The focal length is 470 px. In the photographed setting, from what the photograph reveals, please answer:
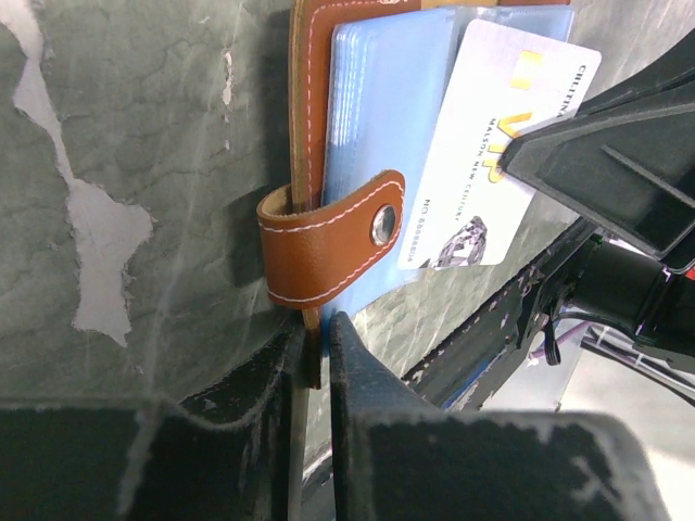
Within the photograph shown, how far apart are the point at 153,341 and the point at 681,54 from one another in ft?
0.684

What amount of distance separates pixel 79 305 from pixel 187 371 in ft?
0.126

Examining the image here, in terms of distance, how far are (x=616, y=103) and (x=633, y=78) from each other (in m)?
0.020

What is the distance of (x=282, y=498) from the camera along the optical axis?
0.256ft

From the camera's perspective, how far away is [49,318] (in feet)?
0.296

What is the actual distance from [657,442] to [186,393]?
1048 millimetres

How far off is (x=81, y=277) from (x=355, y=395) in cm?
5.9

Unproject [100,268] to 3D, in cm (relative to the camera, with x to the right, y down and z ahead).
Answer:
(-5.0, 0.2, 9.4)

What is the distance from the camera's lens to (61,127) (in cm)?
7.9

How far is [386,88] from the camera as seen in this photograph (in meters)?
0.112

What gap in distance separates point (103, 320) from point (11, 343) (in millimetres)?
17

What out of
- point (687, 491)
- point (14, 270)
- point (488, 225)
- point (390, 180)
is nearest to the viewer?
point (14, 270)

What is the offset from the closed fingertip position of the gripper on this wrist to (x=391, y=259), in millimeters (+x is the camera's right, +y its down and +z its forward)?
(23, -19, 10)

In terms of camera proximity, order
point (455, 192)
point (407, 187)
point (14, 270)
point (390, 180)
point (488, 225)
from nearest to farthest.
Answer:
point (14, 270) → point (390, 180) → point (407, 187) → point (455, 192) → point (488, 225)

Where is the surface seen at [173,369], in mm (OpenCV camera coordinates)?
(-45, 28, 119)

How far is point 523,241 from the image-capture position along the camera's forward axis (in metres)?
0.298

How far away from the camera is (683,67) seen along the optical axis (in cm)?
17.2

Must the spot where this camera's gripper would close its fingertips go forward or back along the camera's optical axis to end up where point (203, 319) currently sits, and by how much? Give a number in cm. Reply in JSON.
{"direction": "back", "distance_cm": 2.8}

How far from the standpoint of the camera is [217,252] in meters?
0.115

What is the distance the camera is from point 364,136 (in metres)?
0.110

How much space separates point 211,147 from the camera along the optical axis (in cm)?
10.2

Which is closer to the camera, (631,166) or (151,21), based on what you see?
(151,21)

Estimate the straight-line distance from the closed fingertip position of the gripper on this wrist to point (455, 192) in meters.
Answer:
0.066

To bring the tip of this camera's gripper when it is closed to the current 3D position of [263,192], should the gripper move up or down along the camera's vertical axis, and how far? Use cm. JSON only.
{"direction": "up", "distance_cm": 3.6}

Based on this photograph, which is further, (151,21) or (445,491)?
(151,21)

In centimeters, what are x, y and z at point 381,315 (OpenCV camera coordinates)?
(1.4, 2.3, 19.4)

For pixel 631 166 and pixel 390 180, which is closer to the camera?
pixel 390 180
